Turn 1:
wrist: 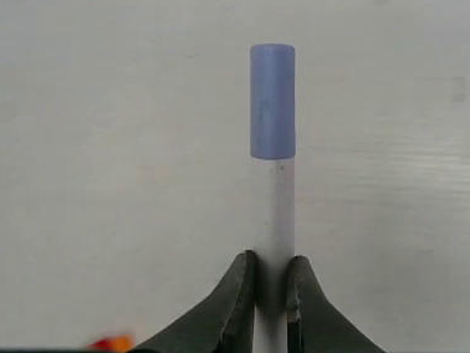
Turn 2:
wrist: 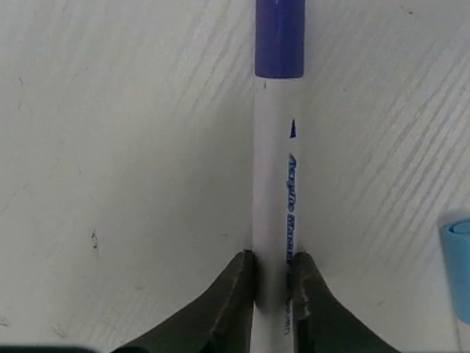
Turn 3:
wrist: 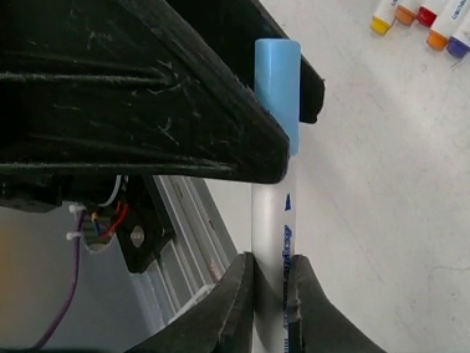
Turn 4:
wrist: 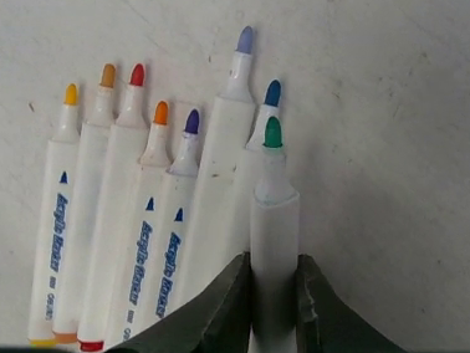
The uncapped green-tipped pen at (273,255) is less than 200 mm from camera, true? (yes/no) Yes.
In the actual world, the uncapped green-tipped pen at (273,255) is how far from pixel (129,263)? Approx. 64 mm.
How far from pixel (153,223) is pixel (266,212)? Approx. 53 mm.
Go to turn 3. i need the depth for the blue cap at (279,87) Approx. 133 mm.
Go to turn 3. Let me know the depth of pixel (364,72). Approx. 306 mm.
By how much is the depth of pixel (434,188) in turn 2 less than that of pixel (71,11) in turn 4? 50 mm.
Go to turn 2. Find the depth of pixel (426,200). Approx. 137 mm.
